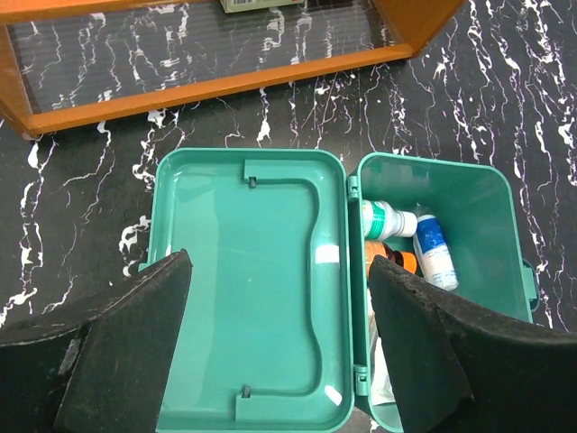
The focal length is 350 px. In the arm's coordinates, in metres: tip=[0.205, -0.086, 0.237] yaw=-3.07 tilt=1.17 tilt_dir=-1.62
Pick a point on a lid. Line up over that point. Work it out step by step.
Lid: pixel (263, 363)
Spot straight below the gripper: (234, 290)
Gap right in the image ~ 0.024 m
Gap up in the image ~ -0.055 m
Image right, in the arm's axes = (cos(yaw), sin(yaw)) = (cos(-3.07), sin(-3.07)) = (-0.997, -0.072)
Image up, in the arm's axes = (-sin(yaw), cos(yaw)) = (0.072, -0.997)
Move = gap right * image right + gap up * image up = 0.024 * (-0.997, -0.072) + (-0.055) * (0.072, -0.997) = (-0.028, 0.053) m
Goal = tip + move = (0.205, -0.086) + (-0.028, 0.053) = (0.177, -0.033) m
Length of the move = sqrt((-0.028)**2 + 0.053**2) = 0.060 m
Lined up before moving (within 0.02 m)? 0.060 >= 0.02, so no
